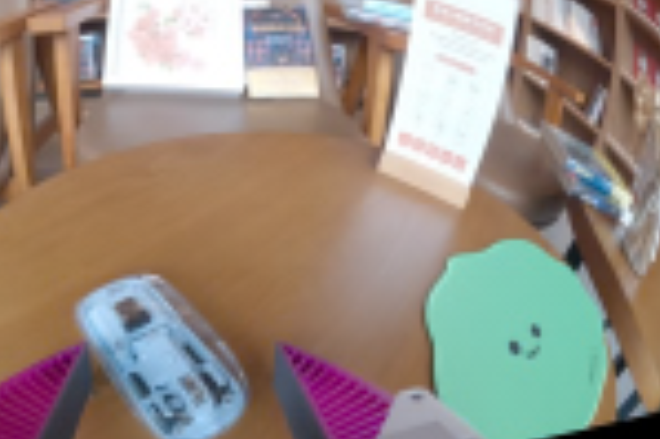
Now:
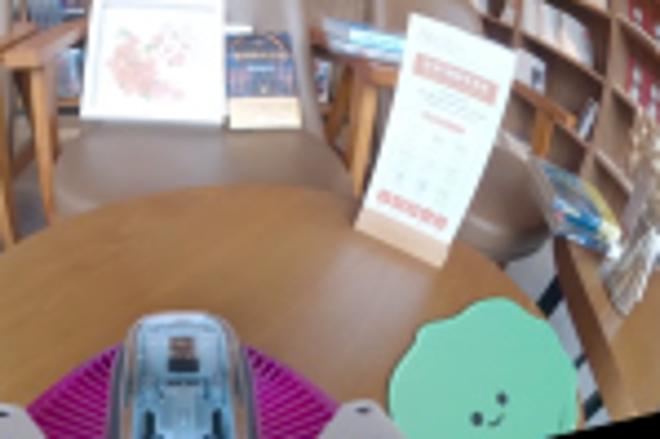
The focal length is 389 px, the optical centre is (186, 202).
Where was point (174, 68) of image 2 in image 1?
[194, 39]
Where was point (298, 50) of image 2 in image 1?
[315, 24]
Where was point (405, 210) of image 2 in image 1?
[425, 152]
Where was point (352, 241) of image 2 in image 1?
[375, 182]
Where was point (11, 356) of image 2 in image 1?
[37, 279]
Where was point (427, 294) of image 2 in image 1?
[453, 231]
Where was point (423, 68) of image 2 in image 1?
[433, 12]
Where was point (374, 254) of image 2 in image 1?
[397, 193]
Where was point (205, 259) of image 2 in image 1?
[234, 191]
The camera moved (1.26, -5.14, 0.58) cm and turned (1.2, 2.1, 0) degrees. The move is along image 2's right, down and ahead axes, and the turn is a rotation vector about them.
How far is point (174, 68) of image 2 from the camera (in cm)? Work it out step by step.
Match in image 1: (194, 39)
Lens distortion: too large to triangulate
Depth ≈ 78.8 cm
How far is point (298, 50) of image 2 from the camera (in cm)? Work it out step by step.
Match in image 1: (315, 24)
Lens distortion: too large to triangulate
Depth ≈ 80.9 cm
